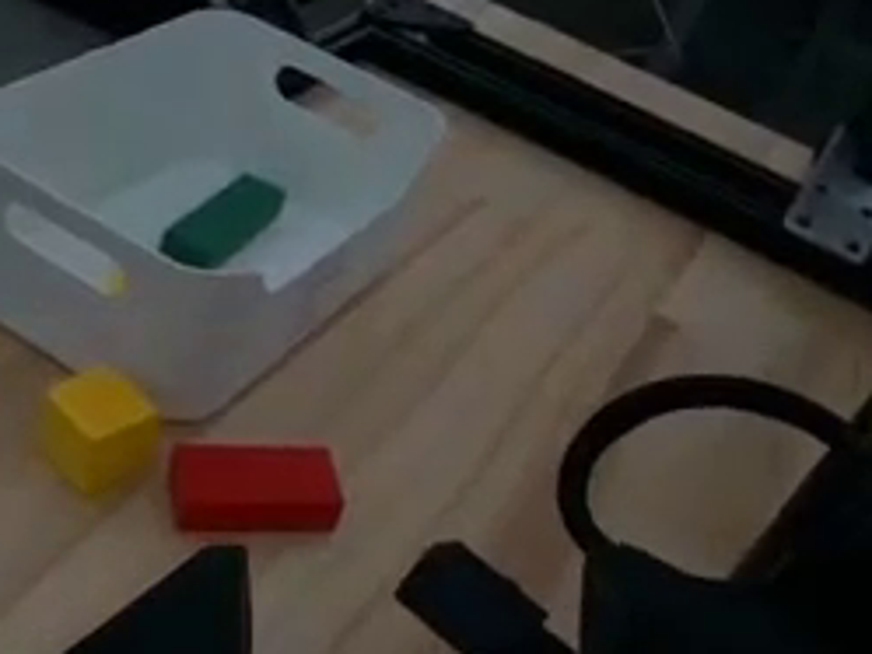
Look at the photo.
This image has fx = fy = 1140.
Is the width of the small yellow block seen at x=96, y=428 smaller than 0.08 m? Reply YES or NO.
YES

In the image, to move the small yellow block seen at x=96, y=428 to the green bar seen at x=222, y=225, is the direction down or up?
up

Determine whether the small yellow block seen at x=96, y=428 must move left or right to become horizontally centred in the image.
right

